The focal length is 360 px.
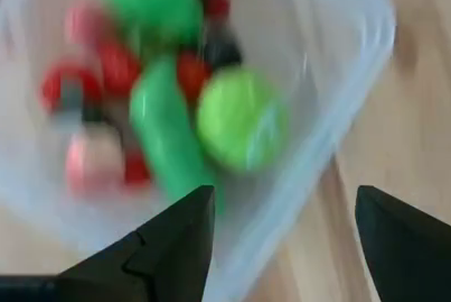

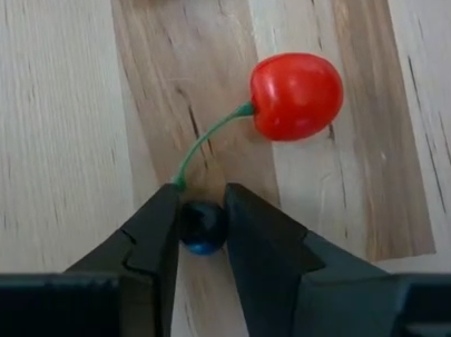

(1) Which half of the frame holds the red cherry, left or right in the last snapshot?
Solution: right
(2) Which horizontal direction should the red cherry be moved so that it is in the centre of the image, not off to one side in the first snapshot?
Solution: right
